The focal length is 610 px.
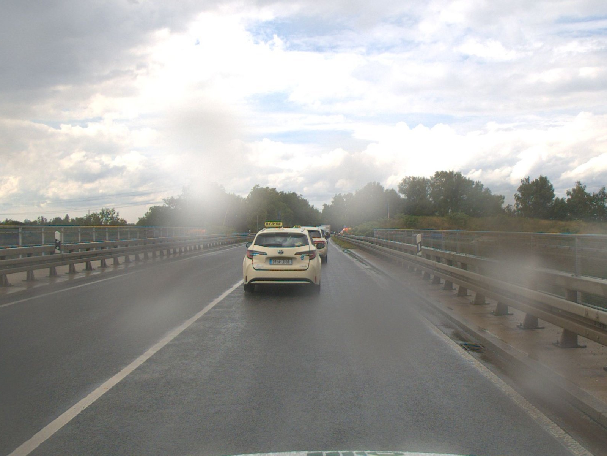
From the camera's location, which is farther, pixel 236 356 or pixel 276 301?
pixel 276 301

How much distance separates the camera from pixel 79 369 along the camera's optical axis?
651 centimetres

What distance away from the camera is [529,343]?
7572 mm

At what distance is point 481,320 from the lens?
9370 mm

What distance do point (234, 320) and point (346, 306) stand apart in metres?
2.77

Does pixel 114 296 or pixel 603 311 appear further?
pixel 114 296

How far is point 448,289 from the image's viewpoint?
1378cm

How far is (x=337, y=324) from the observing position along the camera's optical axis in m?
9.54

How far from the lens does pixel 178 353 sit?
7.37 meters

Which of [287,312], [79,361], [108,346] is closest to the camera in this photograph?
[79,361]

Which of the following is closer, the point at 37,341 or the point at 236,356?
the point at 236,356

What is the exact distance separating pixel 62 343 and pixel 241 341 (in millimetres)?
2329

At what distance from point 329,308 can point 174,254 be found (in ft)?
69.5

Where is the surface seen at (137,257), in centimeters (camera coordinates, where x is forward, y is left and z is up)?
(2489, 669, -115)

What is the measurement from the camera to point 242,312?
10.9 meters

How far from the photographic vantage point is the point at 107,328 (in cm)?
919

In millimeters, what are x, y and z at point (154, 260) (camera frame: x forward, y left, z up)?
(25822, 6231, -1272)

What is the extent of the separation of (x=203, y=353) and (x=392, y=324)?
335cm

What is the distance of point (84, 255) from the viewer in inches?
722

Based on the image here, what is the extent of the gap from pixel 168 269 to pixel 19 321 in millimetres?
11580

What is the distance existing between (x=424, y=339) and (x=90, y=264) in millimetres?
14007

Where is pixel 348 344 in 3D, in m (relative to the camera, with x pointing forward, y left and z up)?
(8.11, -0.59, -1.47)

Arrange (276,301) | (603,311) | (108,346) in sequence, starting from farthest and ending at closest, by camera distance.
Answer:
(276,301) > (108,346) > (603,311)
